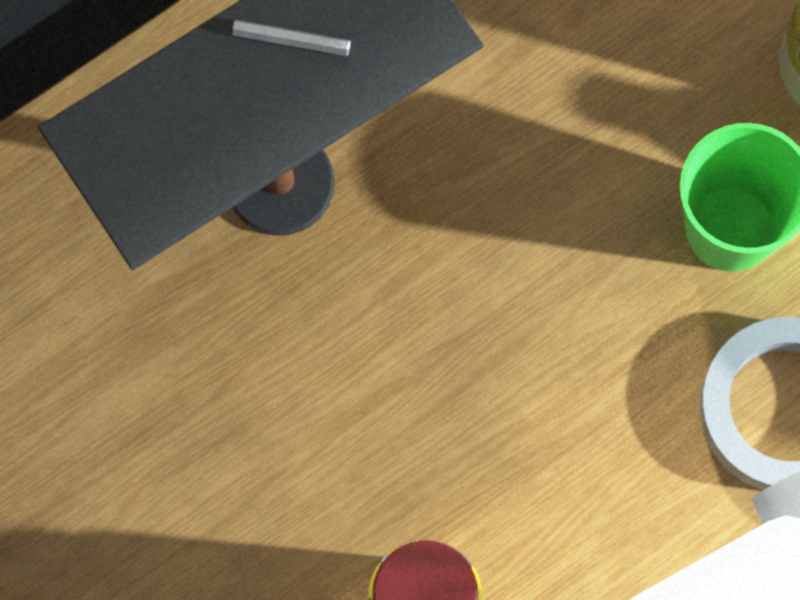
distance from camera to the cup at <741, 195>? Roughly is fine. 1.7 m.
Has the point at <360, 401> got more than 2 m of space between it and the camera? No.
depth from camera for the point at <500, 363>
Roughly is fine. 1.7 m.
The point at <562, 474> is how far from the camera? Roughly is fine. 1.7 m.
